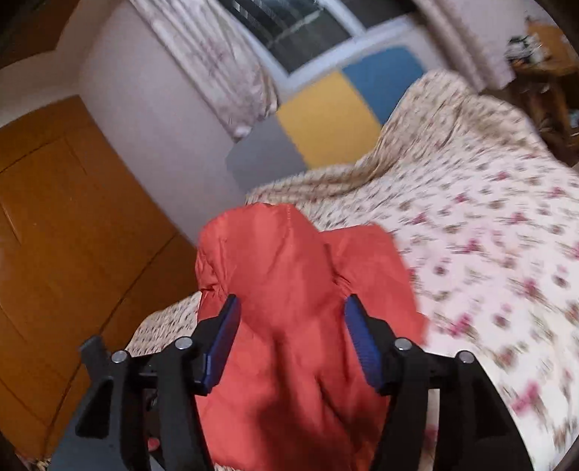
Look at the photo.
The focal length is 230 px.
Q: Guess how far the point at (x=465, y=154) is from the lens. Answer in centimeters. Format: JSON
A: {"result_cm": 47.3}
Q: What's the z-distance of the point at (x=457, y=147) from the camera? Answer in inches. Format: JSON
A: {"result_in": 21.2}
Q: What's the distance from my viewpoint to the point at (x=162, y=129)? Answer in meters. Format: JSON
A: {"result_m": 1.407}
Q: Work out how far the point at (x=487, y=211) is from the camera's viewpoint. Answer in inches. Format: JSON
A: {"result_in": 10.3}
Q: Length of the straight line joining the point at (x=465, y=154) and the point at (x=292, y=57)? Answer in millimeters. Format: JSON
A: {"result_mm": 1271}
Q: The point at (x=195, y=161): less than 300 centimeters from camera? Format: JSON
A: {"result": true}
